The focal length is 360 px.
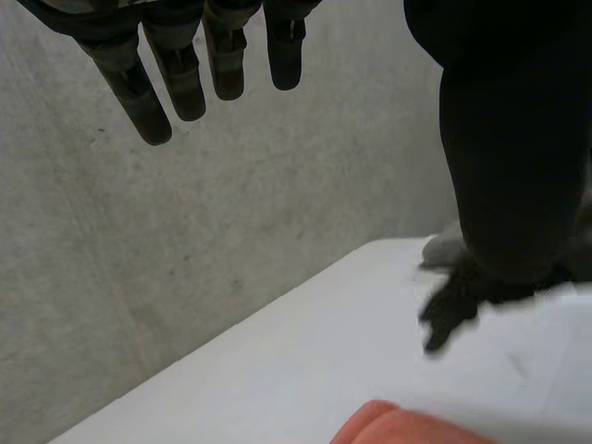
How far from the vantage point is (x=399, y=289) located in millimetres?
648

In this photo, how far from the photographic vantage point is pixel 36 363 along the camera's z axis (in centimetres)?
53.2

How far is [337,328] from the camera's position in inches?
22.85

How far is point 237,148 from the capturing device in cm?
77.4

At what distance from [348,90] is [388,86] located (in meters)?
0.20

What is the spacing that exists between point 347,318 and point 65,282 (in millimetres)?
452

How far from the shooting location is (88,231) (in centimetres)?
58.6

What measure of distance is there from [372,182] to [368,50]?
39.9 centimetres

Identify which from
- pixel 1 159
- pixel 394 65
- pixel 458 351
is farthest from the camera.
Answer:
pixel 394 65

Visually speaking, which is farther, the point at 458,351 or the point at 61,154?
the point at 61,154

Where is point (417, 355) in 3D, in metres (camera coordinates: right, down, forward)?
(0.150, 0.162, 0.448)

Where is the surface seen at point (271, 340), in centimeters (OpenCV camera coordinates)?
(-4.3, 19.7, 61.6)

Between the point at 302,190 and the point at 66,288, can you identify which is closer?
the point at 66,288

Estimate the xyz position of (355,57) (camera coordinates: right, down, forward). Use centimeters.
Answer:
(16.9, -48.1, 103.9)

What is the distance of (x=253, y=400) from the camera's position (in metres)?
0.47

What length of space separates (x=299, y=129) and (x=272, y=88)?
0.12 metres

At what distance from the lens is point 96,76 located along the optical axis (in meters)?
0.61

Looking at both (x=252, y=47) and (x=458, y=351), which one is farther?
(x=252, y=47)

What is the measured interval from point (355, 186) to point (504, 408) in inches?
28.68

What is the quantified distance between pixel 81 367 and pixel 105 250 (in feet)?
0.62

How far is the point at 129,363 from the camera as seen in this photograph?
2.011 feet

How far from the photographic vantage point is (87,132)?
0.59 meters

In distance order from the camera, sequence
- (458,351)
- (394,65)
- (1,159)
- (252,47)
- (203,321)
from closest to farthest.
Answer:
1. (458,351)
2. (1,159)
3. (203,321)
4. (252,47)
5. (394,65)
